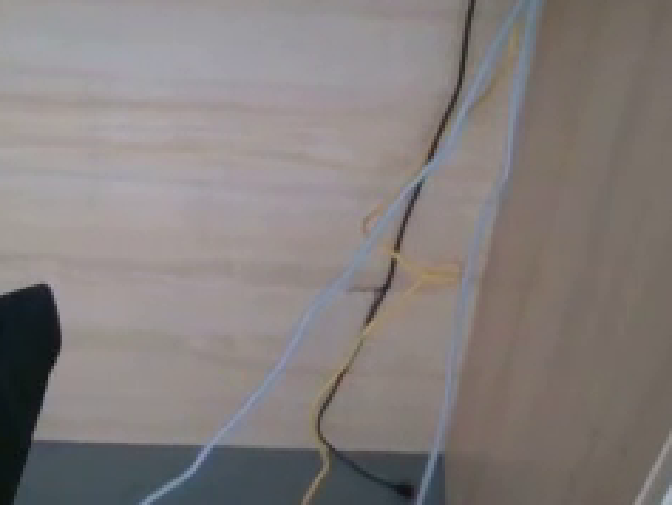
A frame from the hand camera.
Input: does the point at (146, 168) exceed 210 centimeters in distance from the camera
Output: No.
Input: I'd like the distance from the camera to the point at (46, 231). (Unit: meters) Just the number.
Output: 1.027
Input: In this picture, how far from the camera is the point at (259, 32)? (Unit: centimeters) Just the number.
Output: 87.8
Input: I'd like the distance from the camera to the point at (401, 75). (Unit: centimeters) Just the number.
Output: 89.5
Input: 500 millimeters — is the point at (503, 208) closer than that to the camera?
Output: No.
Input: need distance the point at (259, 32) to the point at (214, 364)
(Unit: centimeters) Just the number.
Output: 42.9
